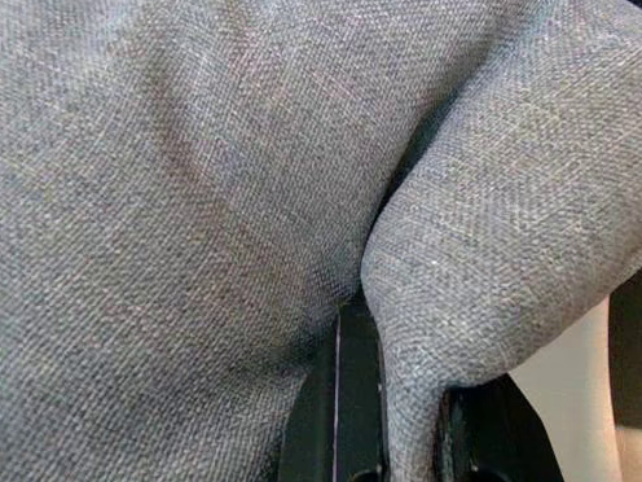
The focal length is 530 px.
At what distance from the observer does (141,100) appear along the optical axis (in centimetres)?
7.8

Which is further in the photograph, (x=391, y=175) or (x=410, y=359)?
(x=391, y=175)

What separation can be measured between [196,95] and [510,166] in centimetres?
4.8

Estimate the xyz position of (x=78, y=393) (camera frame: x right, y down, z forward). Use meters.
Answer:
(-0.030, 0.019, 0.067)

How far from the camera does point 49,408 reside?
6.6 centimetres

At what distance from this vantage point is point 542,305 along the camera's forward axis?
62 millimetres

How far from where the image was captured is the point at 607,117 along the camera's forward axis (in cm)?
7.1

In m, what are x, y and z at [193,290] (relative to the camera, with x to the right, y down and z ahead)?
(-0.018, 0.007, 0.075)

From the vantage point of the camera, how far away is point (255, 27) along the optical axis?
0.293 feet

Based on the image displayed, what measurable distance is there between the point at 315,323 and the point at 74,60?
2.20 inches

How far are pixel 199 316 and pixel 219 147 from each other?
2.6 centimetres

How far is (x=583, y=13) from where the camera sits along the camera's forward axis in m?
0.085

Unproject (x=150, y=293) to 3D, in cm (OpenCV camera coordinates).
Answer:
(-2.3, 0.7, 7.1)

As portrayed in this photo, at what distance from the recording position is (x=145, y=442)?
7.1cm

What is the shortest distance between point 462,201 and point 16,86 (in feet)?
0.218

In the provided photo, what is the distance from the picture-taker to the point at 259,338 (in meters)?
0.082

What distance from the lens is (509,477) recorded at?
0.195 ft

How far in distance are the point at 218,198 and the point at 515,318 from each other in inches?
1.78

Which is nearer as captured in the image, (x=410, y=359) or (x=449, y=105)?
(x=410, y=359)

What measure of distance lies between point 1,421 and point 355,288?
0.181 ft
